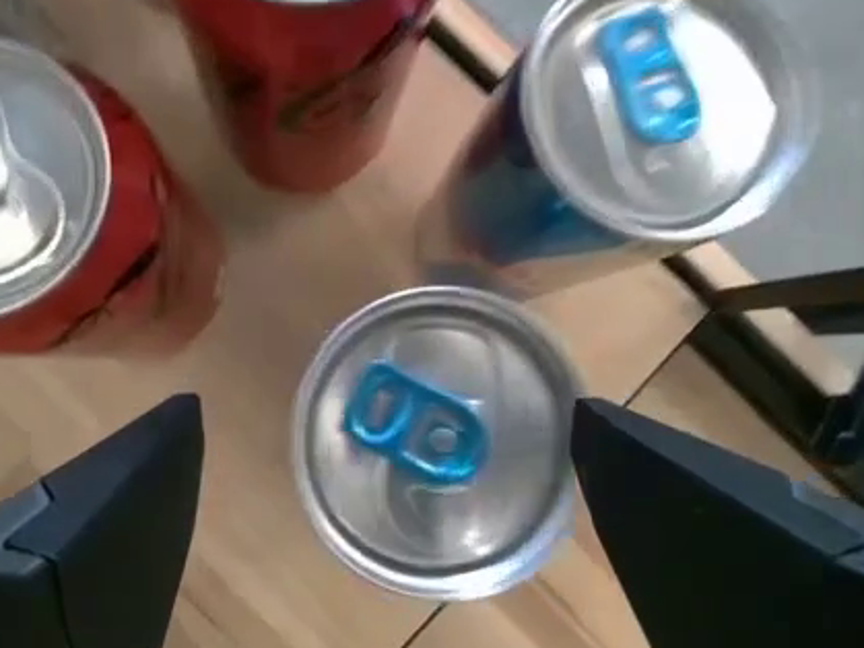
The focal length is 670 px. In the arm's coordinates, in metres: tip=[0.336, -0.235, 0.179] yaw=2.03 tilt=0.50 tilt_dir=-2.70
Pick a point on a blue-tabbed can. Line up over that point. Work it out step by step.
Blue-tabbed can: at (436, 438)
Spot straight below the gripper: (399, 422)
Gap right in the image ≈ 0.006 m
Gap up in the image ≈ -0.003 m
Image right, in the arm's axes = (cos(yaw), sin(yaw)) = (cos(2.03), sin(2.03)) = (-0.443, 0.896)
Image up, in the arm's axes = (-sin(yaw), cos(yaw)) = (-0.896, -0.443)
Move = gap right × image right + gap up × image up = 0.006 × (-0.443, 0.896) + (-0.003) × (-0.896, -0.443) = (0.000, 0.007) m
Target = tip + move = (0.336, -0.235) + (0.000, 0.007) = (0.336, -0.228) m
Distance to move = √(0.000² + 0.007²) = 0.007 m
Lined up before moving (within 0.02 m)? 0.007 < 0.02, so yes
